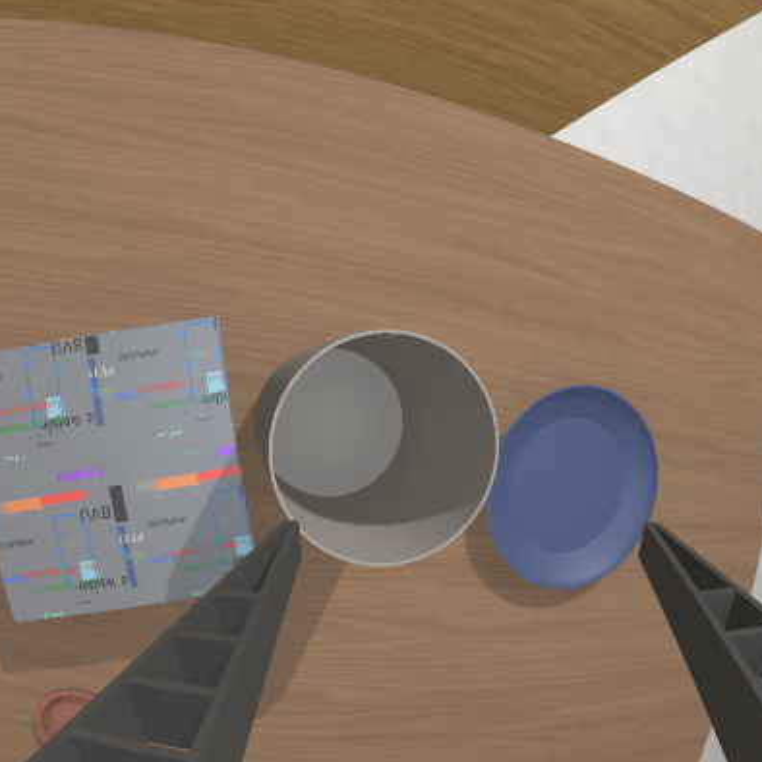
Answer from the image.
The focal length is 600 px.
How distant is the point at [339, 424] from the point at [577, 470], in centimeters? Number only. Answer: 15.8
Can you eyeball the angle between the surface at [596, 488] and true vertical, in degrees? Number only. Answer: 90
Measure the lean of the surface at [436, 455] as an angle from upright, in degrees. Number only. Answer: 1
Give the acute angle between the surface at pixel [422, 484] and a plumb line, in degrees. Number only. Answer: 1
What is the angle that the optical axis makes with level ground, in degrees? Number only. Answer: 75
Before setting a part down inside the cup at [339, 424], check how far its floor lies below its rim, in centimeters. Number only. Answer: 11.6
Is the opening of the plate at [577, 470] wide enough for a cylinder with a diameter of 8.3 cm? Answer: yes
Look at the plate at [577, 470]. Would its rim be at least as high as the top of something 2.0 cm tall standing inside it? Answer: no
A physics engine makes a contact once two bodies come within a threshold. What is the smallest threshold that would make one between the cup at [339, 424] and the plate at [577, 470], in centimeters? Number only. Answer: 5.1
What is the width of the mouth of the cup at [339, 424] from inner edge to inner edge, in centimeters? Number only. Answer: 8.5
